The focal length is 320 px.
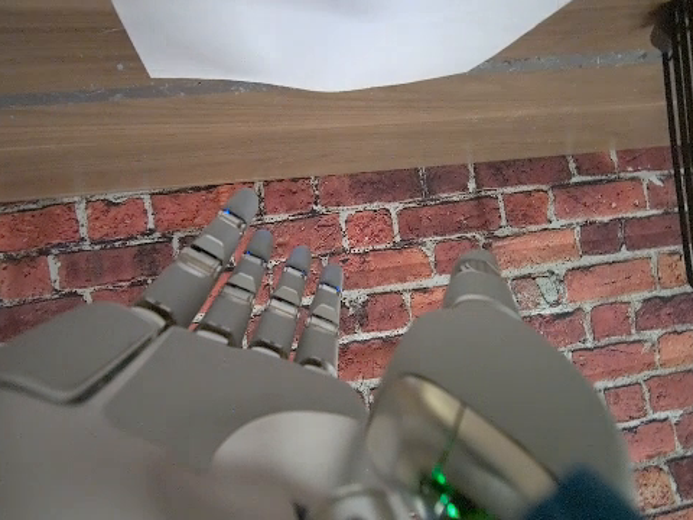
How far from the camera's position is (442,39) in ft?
0.87

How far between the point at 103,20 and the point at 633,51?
0.44 meters

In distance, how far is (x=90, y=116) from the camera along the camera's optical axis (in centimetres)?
27.6

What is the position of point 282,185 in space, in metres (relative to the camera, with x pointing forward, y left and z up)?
(0.541, 0.111, 0.116)

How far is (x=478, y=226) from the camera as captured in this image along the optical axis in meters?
0.61

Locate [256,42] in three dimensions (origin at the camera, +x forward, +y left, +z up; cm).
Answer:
(23.3, 6.7, 14.5)

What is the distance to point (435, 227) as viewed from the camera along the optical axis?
1.950 ft

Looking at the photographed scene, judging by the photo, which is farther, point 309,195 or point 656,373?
point 656,373

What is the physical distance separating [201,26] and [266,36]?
0.145 ft

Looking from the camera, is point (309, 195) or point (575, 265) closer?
point (309, 195)

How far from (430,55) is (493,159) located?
1.226 ft

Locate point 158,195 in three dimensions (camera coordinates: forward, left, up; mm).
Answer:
(504, 312, 98)

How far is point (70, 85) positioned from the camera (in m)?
0.23

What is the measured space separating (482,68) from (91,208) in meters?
0.56

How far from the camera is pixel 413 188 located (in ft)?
1.94

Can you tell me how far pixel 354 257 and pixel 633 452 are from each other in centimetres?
59.2

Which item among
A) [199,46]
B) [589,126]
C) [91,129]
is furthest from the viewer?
[589,126]

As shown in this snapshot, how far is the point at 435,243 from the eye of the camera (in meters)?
0.59

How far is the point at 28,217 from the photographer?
461 mm

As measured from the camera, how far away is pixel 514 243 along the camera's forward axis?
2.011 ft

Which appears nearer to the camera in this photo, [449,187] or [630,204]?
[449,187]

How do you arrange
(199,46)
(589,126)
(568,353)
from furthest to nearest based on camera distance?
(568,353), (589,126), (199,46)

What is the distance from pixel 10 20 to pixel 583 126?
2.108 ft
